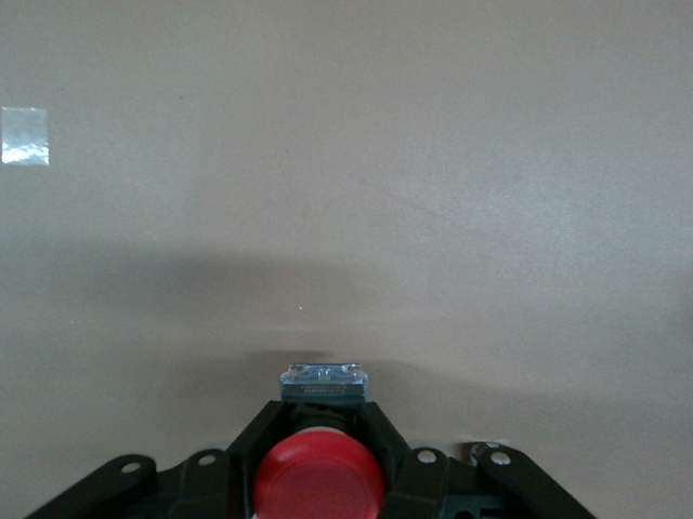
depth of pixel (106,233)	22.0 centimeters.
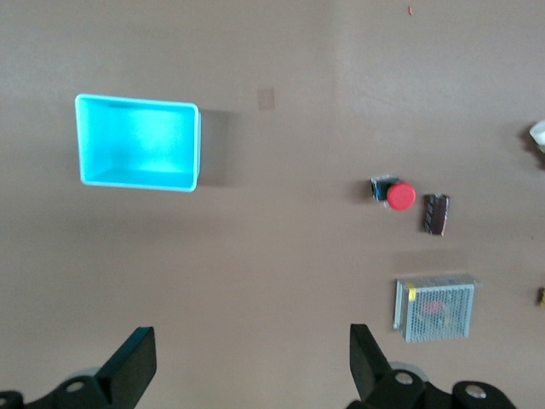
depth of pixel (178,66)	44.7 centimeters.
